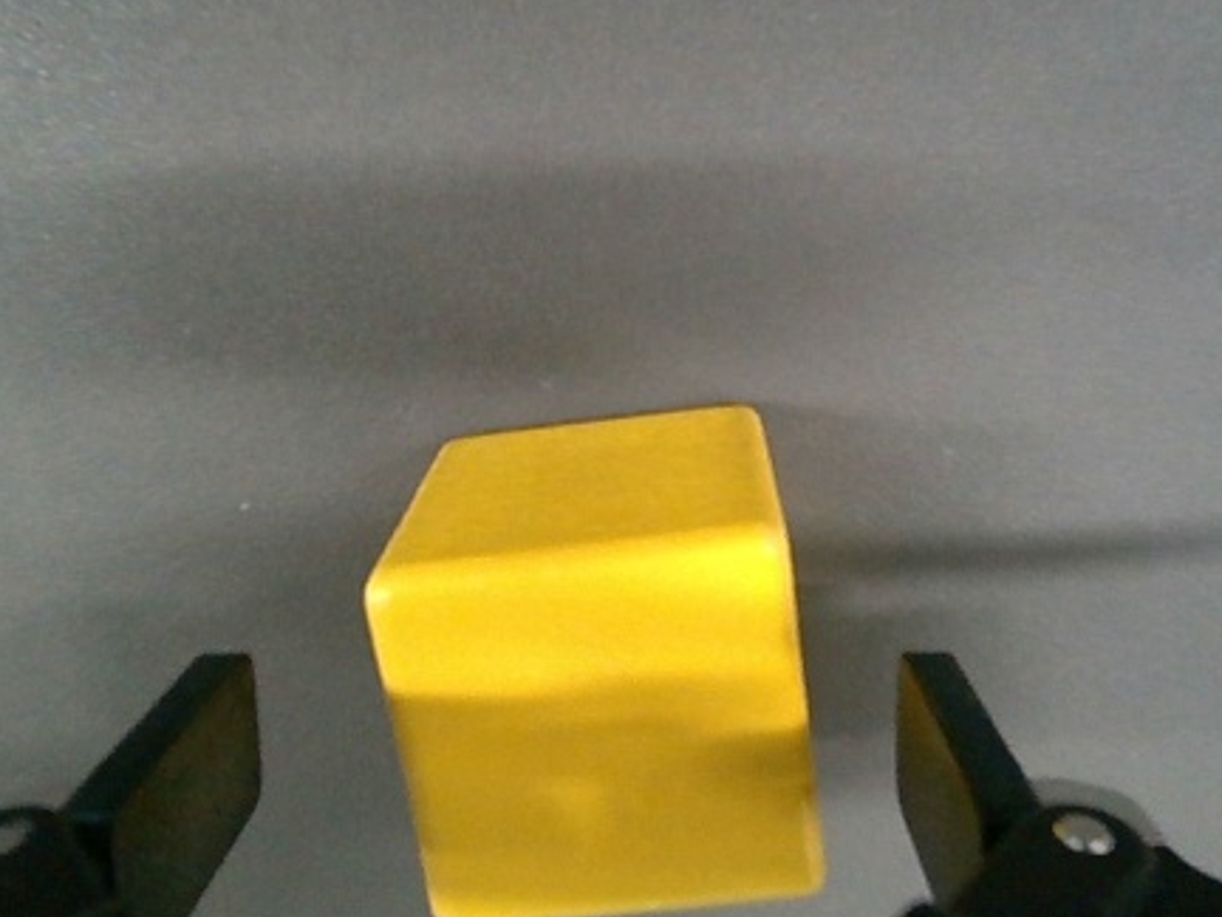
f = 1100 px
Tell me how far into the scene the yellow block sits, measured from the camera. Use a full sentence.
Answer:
The estimated depth of the yellow block from the camera is 12.7 centimeters.
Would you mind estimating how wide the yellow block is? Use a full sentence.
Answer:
To fit around the yellow block, the fingers should spread 4.9 centimeters.
